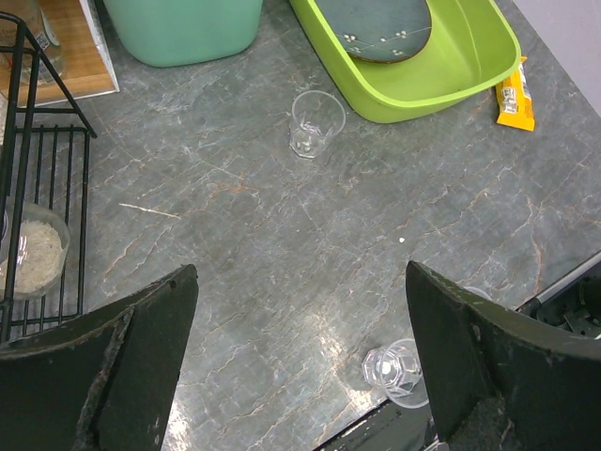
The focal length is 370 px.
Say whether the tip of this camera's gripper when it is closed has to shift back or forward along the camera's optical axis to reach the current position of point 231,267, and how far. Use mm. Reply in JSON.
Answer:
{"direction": "forward", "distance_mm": 271}

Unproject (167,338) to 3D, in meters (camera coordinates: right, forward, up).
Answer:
(-0.044, 0.117, -0.036)

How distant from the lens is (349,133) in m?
0.51

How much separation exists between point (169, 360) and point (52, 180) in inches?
14.90

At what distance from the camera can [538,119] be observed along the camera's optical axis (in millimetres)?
597

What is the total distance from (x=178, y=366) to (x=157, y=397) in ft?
0.06

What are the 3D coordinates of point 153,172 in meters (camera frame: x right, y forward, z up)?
(-0.181, 0.435, 0.064)

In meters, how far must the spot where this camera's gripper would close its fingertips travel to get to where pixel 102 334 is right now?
0.08

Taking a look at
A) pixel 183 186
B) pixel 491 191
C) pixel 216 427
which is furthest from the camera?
pixel 491 191

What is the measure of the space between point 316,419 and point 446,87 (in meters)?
0.50

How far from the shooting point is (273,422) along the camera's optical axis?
38.1 centimetres

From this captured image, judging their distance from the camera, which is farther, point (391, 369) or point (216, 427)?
point (391, 369)

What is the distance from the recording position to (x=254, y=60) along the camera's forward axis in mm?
514

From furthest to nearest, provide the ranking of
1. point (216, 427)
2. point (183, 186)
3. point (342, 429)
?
point (183, 186) > point (342, 429) > point (216, 427)

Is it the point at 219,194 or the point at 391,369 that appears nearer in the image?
the point at 391,369

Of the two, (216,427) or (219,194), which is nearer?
(216,427)

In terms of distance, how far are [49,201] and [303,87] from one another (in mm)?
345

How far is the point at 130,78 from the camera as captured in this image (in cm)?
46.5

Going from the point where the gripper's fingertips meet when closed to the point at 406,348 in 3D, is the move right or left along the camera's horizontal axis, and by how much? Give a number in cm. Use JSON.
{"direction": "right", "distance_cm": 11.3}

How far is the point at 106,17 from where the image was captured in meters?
0.48

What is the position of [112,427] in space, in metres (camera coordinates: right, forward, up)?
(-0.045, 0.084, -0.046)

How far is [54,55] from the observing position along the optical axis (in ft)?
1.32

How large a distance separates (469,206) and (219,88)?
37.8 centimetres

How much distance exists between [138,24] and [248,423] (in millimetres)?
446

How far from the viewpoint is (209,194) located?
0.44 m

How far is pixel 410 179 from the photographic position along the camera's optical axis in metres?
0.51

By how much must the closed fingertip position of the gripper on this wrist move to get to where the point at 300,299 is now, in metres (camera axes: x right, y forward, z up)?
(-0.004, 0.277, -0.065)
